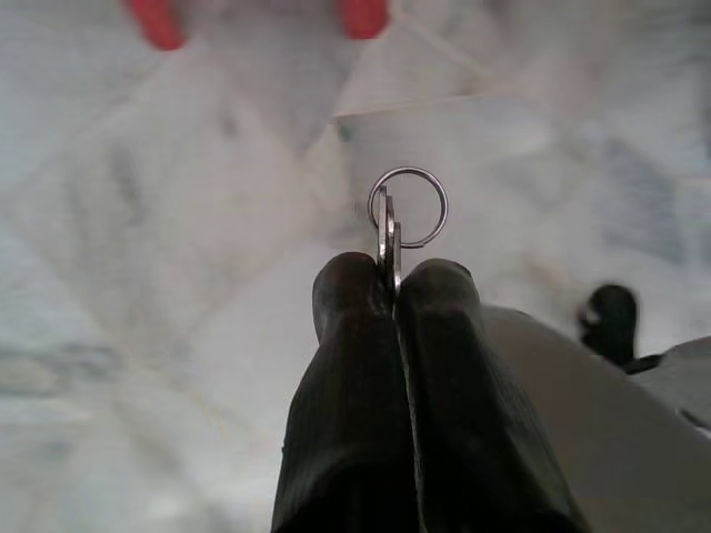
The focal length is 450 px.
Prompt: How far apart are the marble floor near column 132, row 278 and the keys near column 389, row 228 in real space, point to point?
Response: 662 mm

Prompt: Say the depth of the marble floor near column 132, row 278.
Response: 670 mm

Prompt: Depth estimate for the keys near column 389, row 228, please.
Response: 104 mm

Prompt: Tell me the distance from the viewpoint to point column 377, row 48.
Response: 613 mm

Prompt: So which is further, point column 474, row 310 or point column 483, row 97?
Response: Point column 483, row 97

